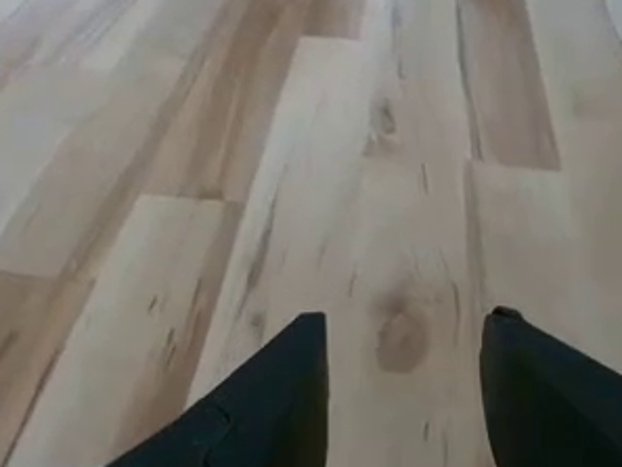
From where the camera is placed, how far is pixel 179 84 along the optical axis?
343 millimetres

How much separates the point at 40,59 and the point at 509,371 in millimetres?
334

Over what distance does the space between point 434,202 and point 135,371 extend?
0.135 meters

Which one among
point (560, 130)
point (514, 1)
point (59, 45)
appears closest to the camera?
point (560, 130)

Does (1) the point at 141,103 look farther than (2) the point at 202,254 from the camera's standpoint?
Yes

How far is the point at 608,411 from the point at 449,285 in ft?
0.585

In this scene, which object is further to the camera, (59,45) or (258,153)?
(59,45)

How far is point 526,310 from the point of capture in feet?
0.782

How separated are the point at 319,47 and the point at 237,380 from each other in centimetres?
31.7

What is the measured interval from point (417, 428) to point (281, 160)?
0.139m

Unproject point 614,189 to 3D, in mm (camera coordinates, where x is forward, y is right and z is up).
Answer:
(288, 133, 19)

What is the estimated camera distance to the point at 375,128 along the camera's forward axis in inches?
12.49

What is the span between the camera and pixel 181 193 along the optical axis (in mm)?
283

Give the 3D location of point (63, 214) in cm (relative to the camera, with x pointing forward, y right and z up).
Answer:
(27.2, -9.7, 0.7)

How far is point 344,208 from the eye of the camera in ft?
0.909

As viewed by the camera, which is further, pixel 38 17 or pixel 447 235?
pixel 38 17

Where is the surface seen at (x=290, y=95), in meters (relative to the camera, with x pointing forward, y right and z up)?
(0.337, -0.010, 0.068)

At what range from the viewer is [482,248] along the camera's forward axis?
26.1 centimetres

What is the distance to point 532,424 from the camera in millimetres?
82

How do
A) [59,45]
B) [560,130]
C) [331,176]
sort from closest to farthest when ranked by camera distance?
[331,176]
[560,130]
[59,45]

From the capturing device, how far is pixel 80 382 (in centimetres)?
21.7

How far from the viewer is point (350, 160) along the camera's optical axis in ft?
0.987

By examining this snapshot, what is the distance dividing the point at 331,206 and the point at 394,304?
0.187 ft
